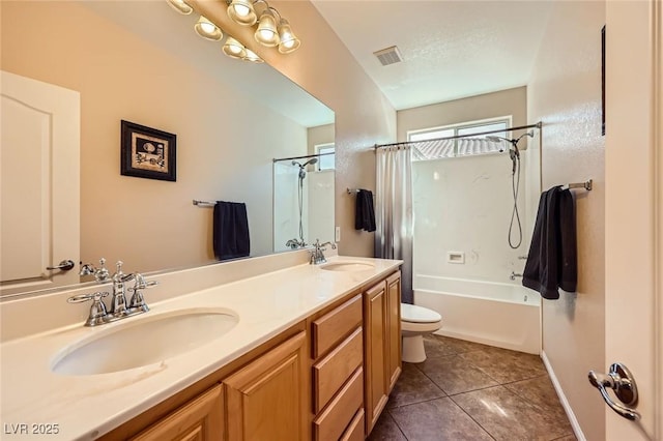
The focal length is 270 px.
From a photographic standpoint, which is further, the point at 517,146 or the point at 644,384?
the point at 517,146

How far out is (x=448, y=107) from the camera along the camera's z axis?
343 centimetres

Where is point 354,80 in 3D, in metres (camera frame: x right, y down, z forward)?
(0.22, -1.32, 2.51)

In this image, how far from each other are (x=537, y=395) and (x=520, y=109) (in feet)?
9.41

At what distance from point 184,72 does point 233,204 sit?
0.59 m

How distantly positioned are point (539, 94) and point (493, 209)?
127 cm

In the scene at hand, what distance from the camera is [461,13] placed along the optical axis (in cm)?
197

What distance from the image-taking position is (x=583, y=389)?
4.58ft

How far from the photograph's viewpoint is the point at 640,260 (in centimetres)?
44

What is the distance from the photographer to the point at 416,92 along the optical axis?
3.18 m

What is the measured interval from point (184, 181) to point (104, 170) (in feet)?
0.89

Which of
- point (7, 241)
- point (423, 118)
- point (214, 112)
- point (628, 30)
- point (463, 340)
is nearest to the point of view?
point (628, 30)

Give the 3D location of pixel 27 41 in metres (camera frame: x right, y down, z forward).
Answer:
(-0.82, -0.48, 0.72)

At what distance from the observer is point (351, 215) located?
246cm

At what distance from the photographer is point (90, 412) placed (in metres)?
0.42

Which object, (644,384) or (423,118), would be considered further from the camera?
(423,118)

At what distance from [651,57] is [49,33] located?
1.37m

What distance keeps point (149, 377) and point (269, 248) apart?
1067 millimetres

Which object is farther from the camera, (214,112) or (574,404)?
(574,404)

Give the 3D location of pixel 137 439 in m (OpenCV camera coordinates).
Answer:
(-0.33, 0.37, 0.45)

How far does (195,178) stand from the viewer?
1143 millimetres

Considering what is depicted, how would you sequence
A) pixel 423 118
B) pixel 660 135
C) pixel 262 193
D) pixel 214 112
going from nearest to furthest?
pixel 660 135 → pixel 214 112 → pixel 262 193 → pixel 423 118

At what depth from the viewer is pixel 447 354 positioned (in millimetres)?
2430
